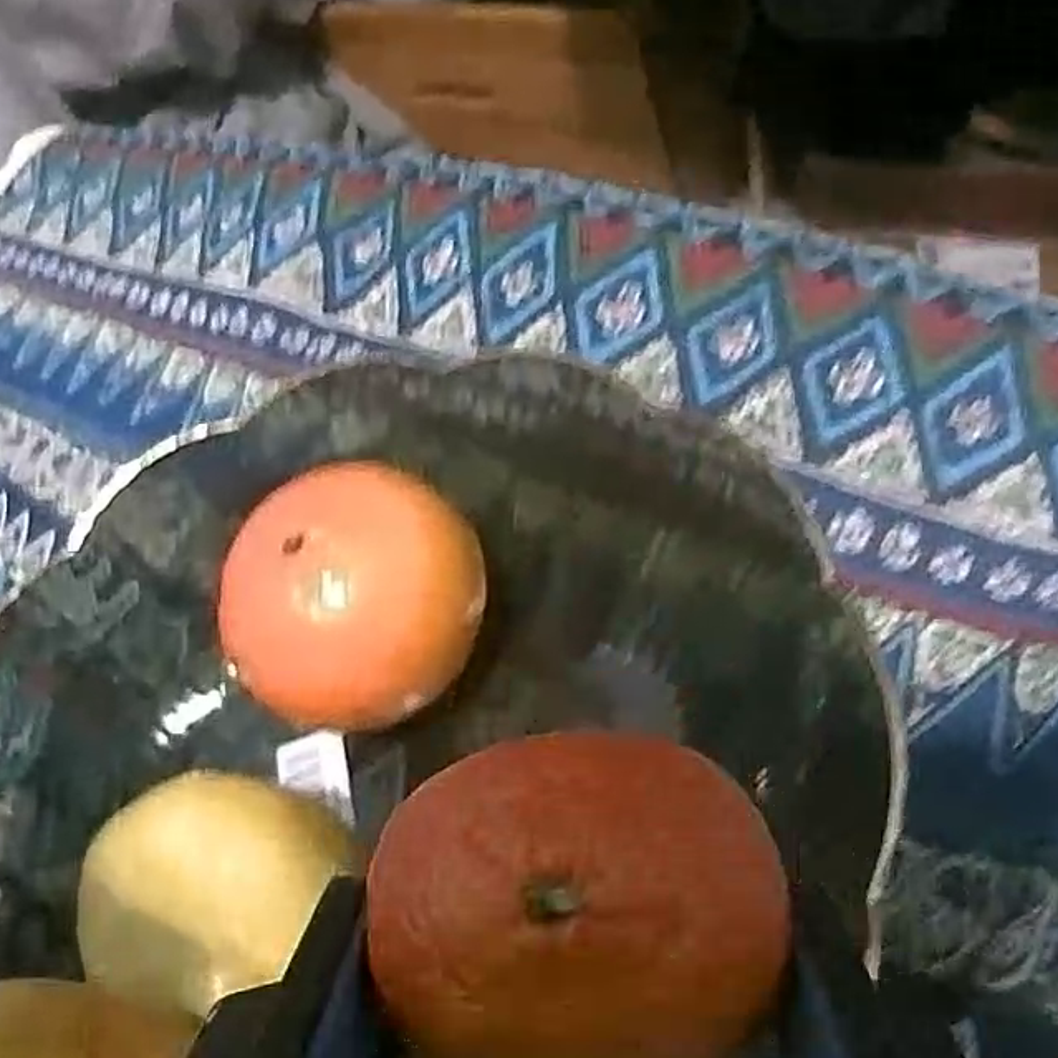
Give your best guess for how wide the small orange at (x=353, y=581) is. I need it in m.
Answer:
Somewhere near 0.065 m.
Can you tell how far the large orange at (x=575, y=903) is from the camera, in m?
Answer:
Approximately 0.094 m.
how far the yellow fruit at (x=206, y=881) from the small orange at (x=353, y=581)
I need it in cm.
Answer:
It's about 7.6 cm.
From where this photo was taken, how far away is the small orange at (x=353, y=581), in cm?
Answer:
Close to 22.8 cm.
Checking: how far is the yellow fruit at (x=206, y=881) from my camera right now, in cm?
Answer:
Close to 18.8 cm.
